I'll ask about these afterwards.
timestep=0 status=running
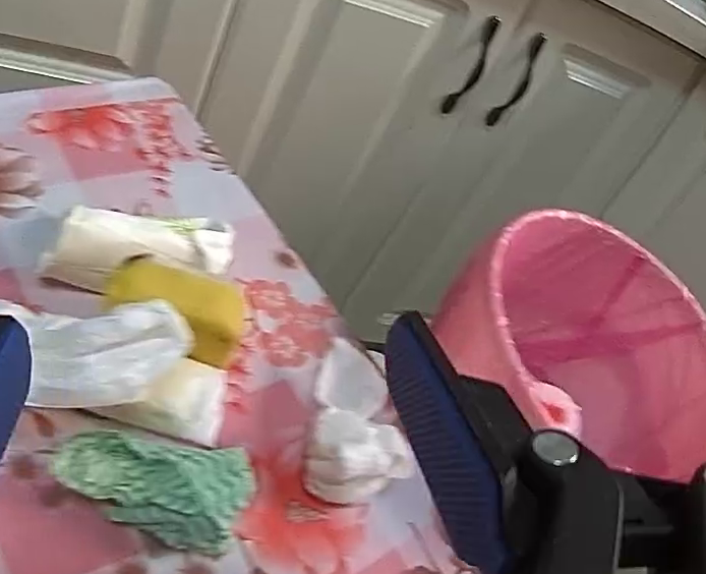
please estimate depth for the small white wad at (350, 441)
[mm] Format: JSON {"estimate_mm": 284}
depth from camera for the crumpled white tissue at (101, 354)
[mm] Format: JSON {"estimate_mm": 216}
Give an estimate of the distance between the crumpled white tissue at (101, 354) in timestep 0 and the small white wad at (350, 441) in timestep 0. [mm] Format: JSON {"estimate_mm": 122}
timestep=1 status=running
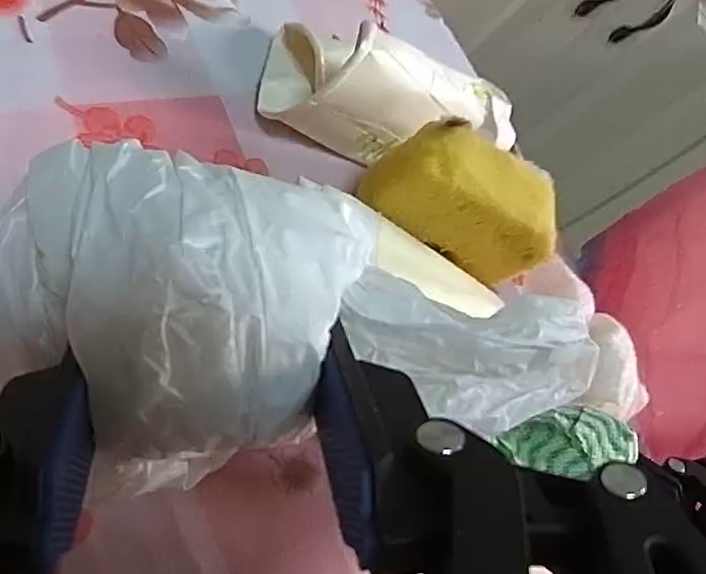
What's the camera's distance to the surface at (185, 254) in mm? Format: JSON {"estimate_mm": 100}
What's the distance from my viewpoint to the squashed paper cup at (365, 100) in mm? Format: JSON {"estimate_mm": 203}
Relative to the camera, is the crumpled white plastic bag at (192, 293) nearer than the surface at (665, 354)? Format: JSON {"estimate": true}
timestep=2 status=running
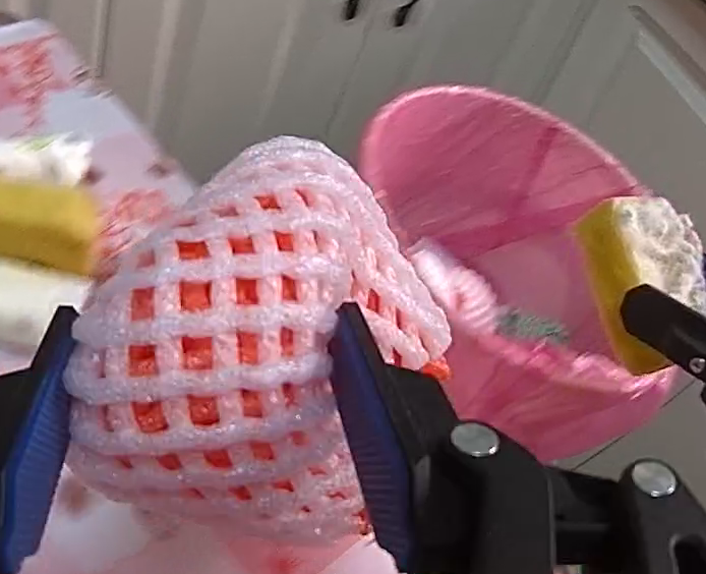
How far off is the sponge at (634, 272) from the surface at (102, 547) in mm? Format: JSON {"estimate_mm": 231}
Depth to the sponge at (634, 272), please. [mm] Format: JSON {"estimate_mm": 213}
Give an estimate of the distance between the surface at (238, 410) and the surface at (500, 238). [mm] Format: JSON {"estimate_mm": 427}
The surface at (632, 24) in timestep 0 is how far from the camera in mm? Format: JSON {"estimate_mm": 638}
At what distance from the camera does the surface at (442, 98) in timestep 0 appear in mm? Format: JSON {"estimate_mm": 685}
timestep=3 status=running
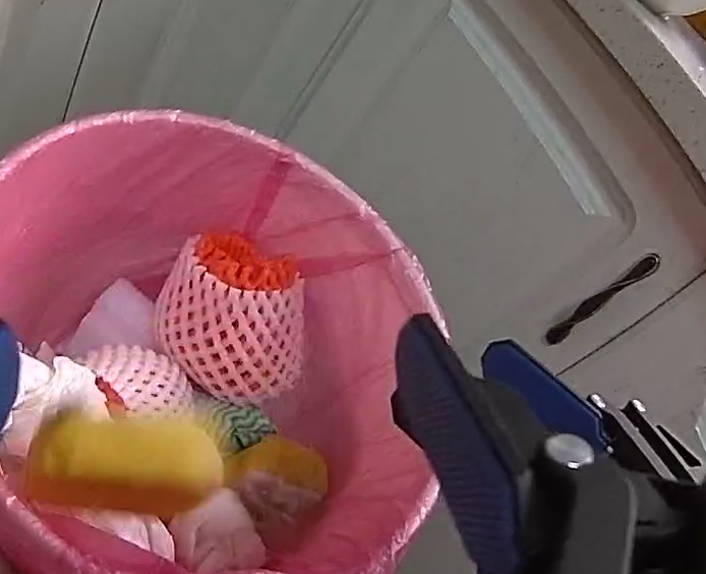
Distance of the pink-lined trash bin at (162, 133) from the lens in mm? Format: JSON {"estimate_mm": 295}
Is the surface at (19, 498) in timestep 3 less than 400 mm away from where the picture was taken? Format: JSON {"estimate": true}
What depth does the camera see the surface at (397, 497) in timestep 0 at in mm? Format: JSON {"estimate_mm": 326}
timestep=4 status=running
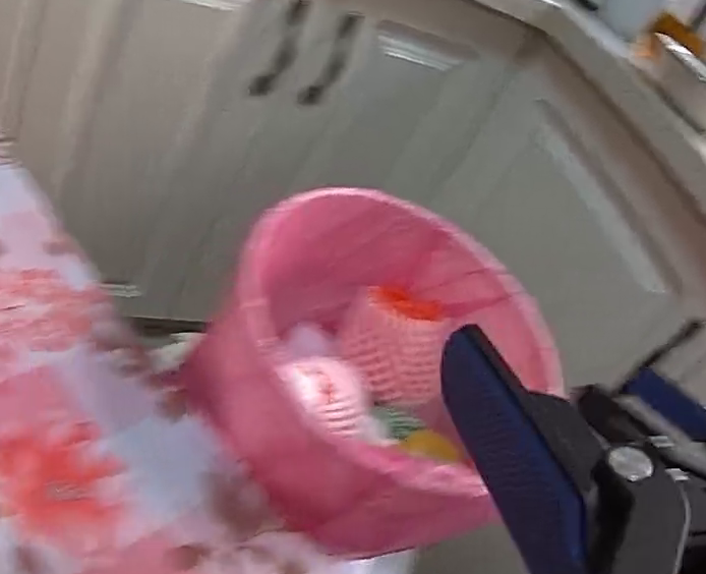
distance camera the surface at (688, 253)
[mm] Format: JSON {"estimate_mm": 590}
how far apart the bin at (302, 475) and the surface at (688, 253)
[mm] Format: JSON {"estimate_mm": 475}
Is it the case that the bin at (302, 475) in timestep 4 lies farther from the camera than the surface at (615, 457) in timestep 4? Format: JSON {"estimate": true}
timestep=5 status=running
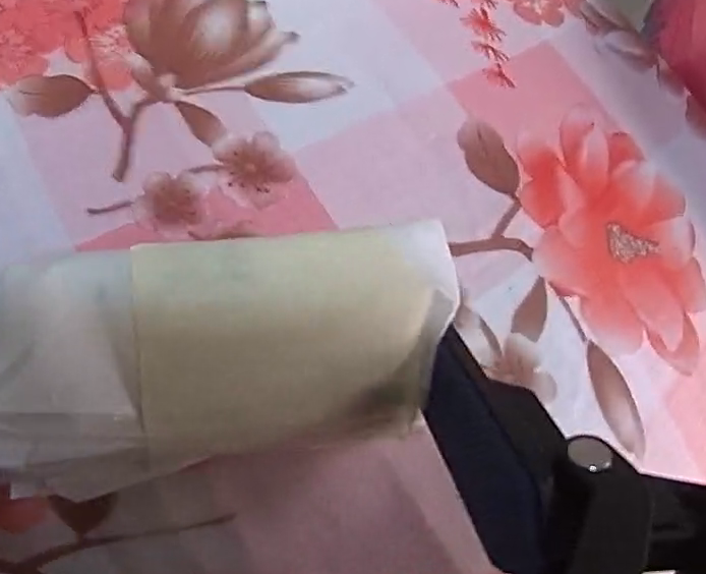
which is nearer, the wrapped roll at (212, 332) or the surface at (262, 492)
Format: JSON {"estimate": "wrapped roll at (212, 332)"}
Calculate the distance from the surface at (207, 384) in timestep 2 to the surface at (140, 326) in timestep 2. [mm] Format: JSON {"estimate_mm": 15}
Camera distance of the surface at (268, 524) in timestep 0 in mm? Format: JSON {"estimate_mm": 287}
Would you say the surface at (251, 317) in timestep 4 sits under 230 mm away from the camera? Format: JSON {"estimate": false}
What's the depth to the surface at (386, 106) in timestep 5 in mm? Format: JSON {"estimate_mm": 168}
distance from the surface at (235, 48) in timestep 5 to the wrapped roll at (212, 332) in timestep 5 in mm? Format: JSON {"estimate_mm": 94}
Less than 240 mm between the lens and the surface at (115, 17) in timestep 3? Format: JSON {"estimate": false}
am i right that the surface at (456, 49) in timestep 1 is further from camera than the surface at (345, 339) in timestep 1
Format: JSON {"estimate": true}
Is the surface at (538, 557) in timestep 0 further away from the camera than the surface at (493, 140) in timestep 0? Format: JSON {"estimate": false}
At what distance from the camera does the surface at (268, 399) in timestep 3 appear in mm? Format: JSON {"estimate_mm": 355}
